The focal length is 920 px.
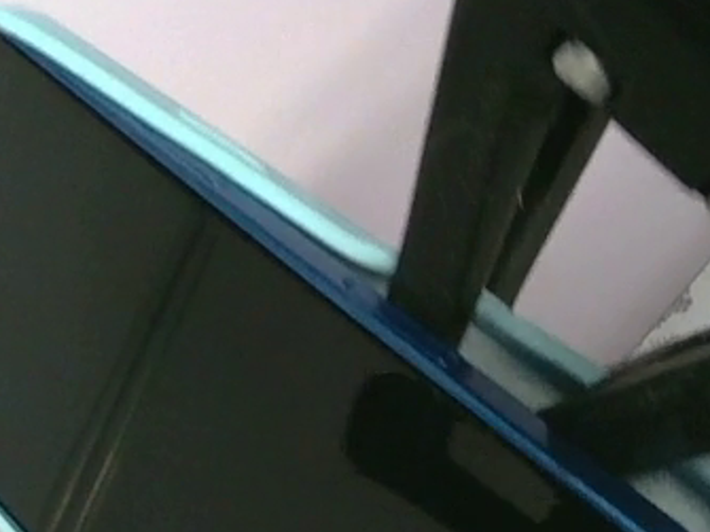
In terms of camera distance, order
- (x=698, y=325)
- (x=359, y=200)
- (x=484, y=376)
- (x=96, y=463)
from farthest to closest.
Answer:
(x=698, y=325)
(x=359, y=200)
(x=96, y=463)
(x=484, y=376)

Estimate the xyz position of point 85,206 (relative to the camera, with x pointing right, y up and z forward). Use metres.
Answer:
(-0.040, 0.009, 0.136)

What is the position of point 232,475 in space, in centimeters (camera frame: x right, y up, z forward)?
(-1.7, -2.9, 12.6)

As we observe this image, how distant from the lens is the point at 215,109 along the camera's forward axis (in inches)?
15.44

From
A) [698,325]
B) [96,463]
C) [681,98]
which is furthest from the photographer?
[698,325]

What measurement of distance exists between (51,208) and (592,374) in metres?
0.083

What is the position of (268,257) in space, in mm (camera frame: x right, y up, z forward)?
(-11, 1, 120)

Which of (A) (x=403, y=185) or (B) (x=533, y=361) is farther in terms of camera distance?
(A) (x=403, y=185)

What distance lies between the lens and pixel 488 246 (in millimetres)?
112

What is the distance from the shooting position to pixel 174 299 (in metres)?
0.129

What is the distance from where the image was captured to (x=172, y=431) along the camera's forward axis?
13.1 cm

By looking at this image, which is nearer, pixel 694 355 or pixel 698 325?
pixel 694 355

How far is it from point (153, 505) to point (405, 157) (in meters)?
0.321

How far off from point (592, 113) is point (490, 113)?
27 millimetres

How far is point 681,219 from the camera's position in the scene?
531mm

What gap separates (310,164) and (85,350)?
28.5cm

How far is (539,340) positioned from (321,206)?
3.5 centimetres

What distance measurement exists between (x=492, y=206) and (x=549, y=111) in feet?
0.042

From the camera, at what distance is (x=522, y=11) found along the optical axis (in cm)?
9.3

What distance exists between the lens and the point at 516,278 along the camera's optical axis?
0.424 ft

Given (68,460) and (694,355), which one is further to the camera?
(68,460)

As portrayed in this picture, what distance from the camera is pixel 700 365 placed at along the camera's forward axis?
0.303 feet

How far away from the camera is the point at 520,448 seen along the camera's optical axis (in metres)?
0.104
